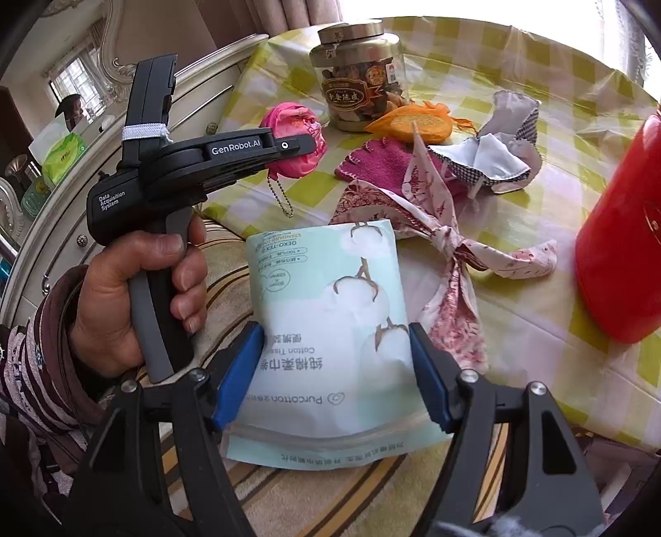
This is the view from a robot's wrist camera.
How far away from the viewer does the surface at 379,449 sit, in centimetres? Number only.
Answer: 8.7
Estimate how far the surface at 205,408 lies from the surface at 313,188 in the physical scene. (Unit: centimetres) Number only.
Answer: 26.3
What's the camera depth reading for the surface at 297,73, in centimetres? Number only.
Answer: 41.6
